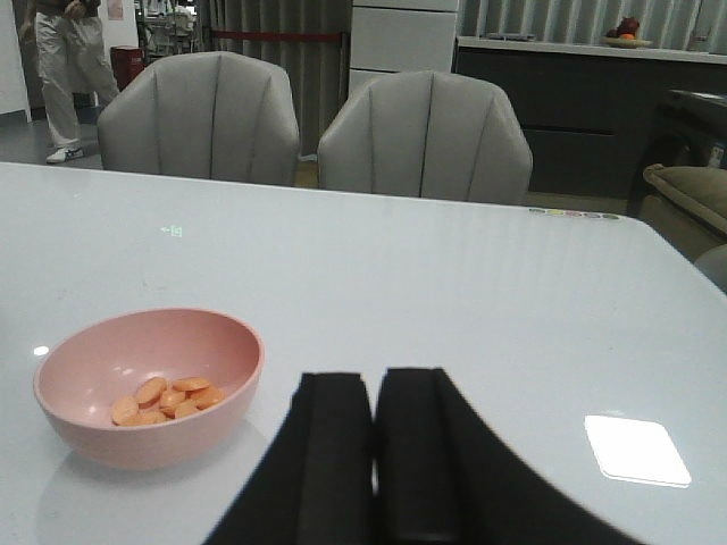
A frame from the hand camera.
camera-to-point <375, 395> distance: 43.3 centimeters
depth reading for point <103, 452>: 31.5 centimeters
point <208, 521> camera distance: 31.6 centimeters
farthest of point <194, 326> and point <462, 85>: point <462, 85>
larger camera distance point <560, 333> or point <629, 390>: point <560, 333>
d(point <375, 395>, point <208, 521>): 15.7 centimeters
